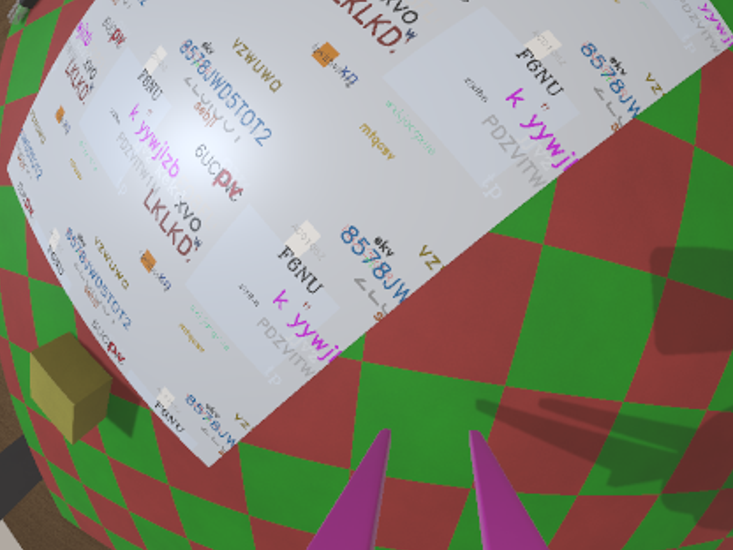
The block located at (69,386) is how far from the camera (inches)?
The block located at (69,386) sits about 5.0 inches away.
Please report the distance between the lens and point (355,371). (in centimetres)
Looks like 12.4 centimetres.
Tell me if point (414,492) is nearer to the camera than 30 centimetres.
yes
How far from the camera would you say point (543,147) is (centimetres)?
It's roughly 9.9 centimetres from the lens.
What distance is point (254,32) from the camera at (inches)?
I'd estimate 4.2 inches.
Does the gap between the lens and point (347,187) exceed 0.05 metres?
yes
